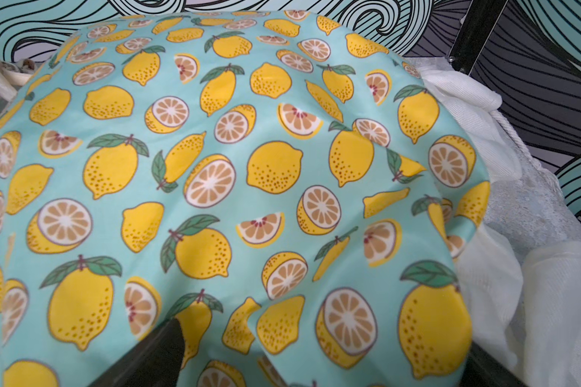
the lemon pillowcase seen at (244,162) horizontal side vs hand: Left
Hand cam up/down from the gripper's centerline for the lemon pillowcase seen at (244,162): Up
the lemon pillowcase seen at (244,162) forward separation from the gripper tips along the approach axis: 0.036 m
